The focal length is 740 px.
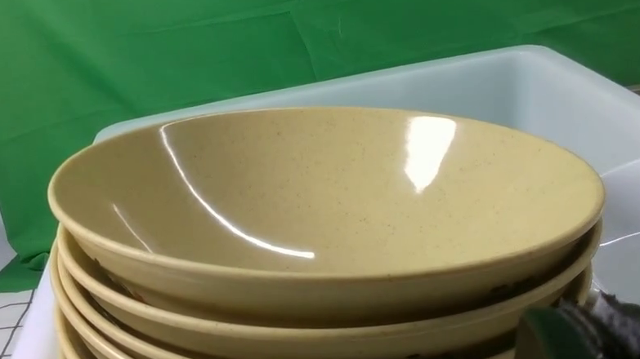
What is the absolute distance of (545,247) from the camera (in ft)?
0.735

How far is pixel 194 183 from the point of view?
356mm

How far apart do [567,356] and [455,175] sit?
26.0 centimetres

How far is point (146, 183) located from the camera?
0.333m

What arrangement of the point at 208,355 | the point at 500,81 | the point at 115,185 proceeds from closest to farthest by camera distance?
the point at 208,355, the point at 115,185, the point at 500,81

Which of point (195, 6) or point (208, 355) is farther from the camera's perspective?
point (195, 6)

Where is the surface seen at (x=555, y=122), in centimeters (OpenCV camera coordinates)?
(18.1, -4.4, 57.5)

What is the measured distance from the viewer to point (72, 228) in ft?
0.785

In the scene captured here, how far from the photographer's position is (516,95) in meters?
0.628

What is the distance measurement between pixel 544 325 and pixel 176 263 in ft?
0.418

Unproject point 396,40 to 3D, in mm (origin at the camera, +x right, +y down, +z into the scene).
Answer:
(67, -122, 648)

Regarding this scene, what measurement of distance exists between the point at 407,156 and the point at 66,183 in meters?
0.171

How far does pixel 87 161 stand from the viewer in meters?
0.310

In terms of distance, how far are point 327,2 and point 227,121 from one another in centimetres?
28.5

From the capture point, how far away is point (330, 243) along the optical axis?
1.192 feet

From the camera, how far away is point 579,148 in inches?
21.09

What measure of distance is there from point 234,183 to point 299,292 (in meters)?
0.169

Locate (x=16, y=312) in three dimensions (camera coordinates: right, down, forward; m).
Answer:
(-0.267, 0.117, 0.646)

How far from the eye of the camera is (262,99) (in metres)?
0.632

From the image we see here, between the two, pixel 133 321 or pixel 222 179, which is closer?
pixel 133 321

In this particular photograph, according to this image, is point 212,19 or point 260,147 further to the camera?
point 212,19

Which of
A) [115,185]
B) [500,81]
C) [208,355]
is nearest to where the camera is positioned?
[208,355]

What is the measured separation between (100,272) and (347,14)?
17.10 inches
